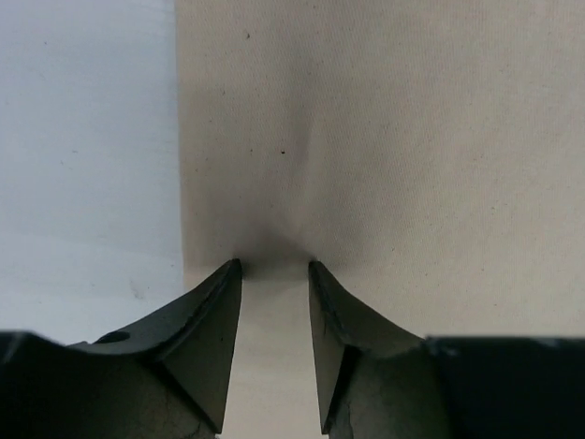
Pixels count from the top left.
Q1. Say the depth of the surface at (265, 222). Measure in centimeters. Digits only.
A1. 14.1

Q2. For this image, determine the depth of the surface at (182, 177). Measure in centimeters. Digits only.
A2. 13.2

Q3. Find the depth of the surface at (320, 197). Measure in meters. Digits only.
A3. 0.135

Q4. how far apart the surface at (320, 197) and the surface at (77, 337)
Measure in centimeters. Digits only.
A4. 14.4

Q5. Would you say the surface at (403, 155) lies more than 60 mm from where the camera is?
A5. Yes

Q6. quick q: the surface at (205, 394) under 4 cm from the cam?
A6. No

